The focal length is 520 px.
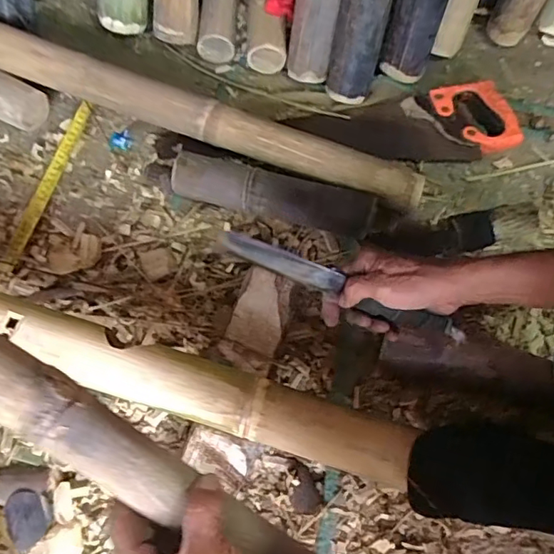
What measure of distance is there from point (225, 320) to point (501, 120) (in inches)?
19.47

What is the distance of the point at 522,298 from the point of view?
0.469m

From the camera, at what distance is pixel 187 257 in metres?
0.691

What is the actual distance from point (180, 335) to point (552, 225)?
0.520 metres

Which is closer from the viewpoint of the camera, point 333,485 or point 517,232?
point 333,485

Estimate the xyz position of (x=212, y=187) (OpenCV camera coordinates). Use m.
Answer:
(-0.082, -0.115, 0.702)

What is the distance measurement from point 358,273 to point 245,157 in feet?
0.981

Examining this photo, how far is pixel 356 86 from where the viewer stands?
2.458 feet

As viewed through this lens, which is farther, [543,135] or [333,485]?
[543,135]

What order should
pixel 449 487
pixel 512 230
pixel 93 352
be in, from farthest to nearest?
pixel 512 230, pixel 93 352, pixel 449 487

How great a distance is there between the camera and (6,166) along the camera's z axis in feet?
2.490

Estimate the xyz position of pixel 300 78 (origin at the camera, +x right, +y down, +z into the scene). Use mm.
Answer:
(36, -283, 780)

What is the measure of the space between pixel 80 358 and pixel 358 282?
0.291m

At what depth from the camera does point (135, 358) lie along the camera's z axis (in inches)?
21.42

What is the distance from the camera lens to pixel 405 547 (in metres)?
0.556

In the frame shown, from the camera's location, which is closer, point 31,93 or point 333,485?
point 333,485

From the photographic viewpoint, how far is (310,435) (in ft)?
1.700

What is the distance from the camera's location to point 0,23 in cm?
73.9

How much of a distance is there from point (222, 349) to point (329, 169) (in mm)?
270

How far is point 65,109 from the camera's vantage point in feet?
2.630

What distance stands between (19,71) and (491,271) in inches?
26.16

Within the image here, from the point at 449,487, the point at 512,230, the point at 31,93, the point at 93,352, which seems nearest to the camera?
the point at 449,487

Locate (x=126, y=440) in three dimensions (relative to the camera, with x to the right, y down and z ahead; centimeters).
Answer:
(-10.2, 11.2, 35.6)
